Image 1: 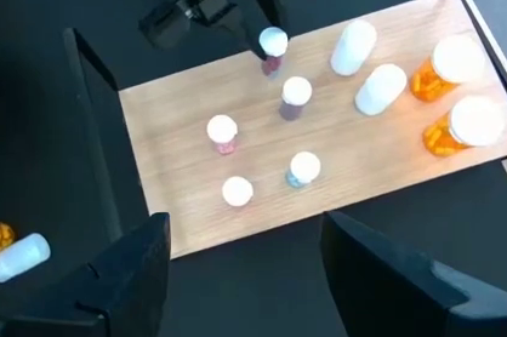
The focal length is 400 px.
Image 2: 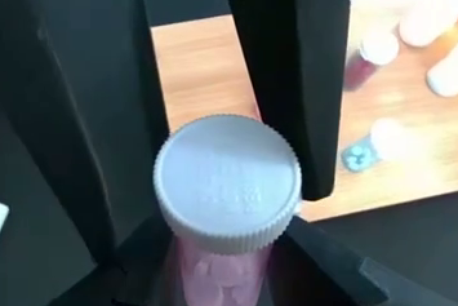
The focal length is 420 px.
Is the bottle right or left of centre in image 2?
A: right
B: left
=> A
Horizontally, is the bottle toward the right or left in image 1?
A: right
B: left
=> A
